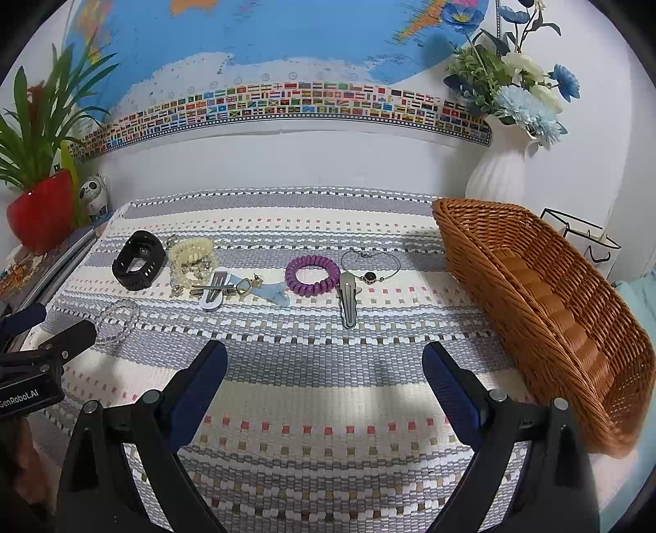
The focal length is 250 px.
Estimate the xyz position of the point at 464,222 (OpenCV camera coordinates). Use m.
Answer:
(0.154, -0.056, 0.249)

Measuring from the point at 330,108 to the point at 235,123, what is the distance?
0.476ft

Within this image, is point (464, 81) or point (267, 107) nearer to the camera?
point (464, 81)

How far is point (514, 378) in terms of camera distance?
14.7cm

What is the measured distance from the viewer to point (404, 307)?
0.211 m

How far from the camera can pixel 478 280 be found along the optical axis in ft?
0.598

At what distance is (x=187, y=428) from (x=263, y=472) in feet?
0.253

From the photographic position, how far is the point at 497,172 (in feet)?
0.862

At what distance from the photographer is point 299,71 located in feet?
0.900

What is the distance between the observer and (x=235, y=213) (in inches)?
12.89

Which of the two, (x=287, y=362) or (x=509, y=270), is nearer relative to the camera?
(x=287, y=362)

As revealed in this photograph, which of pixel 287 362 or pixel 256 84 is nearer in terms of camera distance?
pixel 287 362

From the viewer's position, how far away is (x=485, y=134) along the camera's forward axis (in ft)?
1.034

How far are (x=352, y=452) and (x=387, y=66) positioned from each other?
1.423ft

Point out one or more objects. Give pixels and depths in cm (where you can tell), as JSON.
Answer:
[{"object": "thin chain bracelet", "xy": [371, 268]}, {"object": "wall map", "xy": [279, 53]}, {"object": "wicker basket", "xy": [533, 295]}, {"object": "grey clip", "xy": [348, 303], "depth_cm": 20.8}, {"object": "purple coil hair tie", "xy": [312, 274]}]

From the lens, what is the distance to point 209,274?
0.233 m

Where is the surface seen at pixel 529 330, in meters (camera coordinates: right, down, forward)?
(0.130, 0.037, 0.120)

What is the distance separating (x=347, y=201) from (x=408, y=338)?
23.4cm
